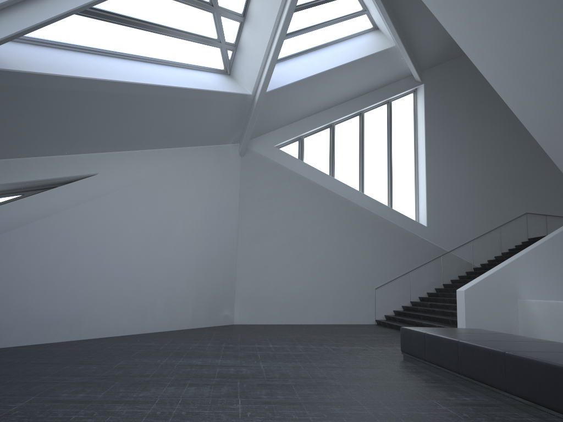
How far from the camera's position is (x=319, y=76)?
1613 centimetres

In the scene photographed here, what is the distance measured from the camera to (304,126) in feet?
57.7

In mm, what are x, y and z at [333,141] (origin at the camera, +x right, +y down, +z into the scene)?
(1972, -2640, 18506)

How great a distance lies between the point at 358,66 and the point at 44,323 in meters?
12.7

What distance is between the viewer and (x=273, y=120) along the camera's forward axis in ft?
54.5

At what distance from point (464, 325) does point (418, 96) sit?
470 inches

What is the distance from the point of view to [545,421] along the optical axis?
185 inches

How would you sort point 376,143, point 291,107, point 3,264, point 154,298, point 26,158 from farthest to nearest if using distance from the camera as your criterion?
point 376,143 > point 291,107 > point 154,298 > point 26,158 > point 3,264

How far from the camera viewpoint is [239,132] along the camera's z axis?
52.3 feet

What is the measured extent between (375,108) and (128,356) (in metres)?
14.5

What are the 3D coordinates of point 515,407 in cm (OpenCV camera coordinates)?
(250, 211, 522)

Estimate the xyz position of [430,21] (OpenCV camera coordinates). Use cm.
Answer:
(531, -675, 1733)

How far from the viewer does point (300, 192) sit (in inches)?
676

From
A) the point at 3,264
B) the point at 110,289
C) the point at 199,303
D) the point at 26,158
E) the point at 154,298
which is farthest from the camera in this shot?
the point at 199,303

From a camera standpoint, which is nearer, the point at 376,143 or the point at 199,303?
the point at 199,303

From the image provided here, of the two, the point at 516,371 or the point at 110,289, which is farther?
the point at 110,289

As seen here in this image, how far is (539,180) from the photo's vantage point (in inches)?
844

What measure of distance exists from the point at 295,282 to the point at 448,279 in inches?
255

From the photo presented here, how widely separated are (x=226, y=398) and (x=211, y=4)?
33.0 ft

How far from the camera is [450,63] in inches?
807

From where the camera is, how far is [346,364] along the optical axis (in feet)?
26.0

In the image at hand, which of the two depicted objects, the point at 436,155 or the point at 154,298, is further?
the point at 436,155

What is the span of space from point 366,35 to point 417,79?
3388 mm
